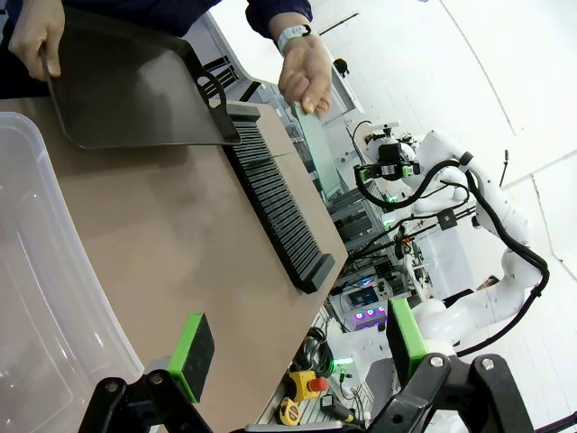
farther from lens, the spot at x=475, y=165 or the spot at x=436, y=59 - the spot at x=436, y=59
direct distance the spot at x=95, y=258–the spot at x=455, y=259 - 269.1 centimetres
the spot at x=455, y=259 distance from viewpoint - 247.8 centimetres
